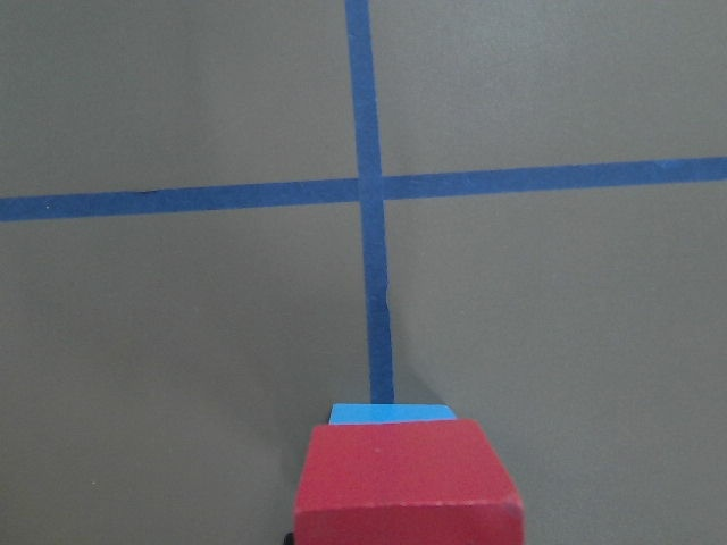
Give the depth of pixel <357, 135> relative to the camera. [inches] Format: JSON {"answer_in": 8.8}
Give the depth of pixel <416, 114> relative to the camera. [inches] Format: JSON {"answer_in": 8.8}
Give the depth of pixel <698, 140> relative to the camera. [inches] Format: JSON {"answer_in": 8.8}
